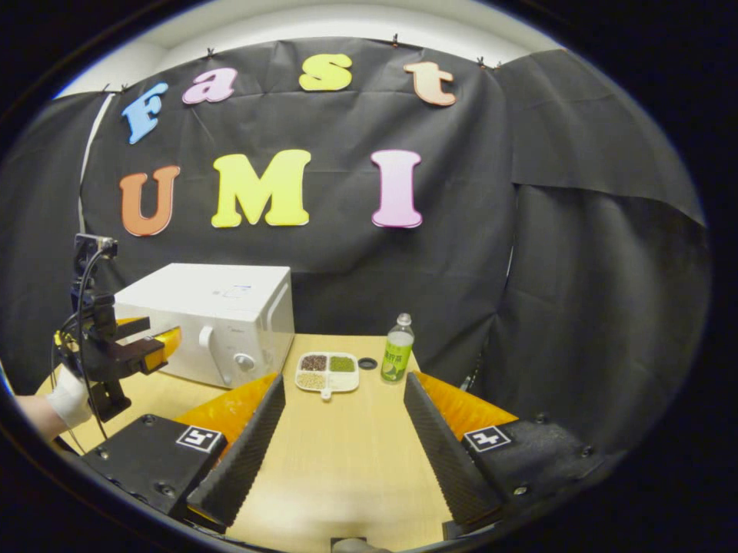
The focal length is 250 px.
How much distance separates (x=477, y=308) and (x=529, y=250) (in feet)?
1.040

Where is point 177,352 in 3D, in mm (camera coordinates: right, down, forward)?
(-435, 202, 413)

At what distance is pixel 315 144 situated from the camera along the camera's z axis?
70.1 centimetres

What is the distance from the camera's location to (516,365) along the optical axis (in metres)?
0.718

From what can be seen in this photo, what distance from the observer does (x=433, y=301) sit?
0.861 meters

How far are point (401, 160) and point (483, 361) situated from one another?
3.077 feet

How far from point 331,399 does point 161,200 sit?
0.970 metres

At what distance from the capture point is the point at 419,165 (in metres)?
0.720

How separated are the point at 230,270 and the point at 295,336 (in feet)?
1.067

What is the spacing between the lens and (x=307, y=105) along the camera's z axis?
640 millimetres

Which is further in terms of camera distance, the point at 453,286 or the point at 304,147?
the point at 453,286

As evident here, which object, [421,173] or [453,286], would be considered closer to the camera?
[421,173]

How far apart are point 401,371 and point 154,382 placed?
660 millimetres

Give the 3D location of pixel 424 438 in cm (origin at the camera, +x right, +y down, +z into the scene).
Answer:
(3.2, 9.2, 9.6)

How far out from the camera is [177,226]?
0.686 m

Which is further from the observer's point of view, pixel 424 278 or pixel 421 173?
pixel 424 278

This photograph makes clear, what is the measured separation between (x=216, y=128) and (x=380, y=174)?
63.8cm

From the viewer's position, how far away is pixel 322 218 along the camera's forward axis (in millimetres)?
778

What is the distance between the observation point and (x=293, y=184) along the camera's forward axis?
2.432 ft

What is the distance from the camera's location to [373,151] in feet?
2.354

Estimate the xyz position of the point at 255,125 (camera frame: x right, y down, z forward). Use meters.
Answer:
(-0.374, -0.616, 0.642)
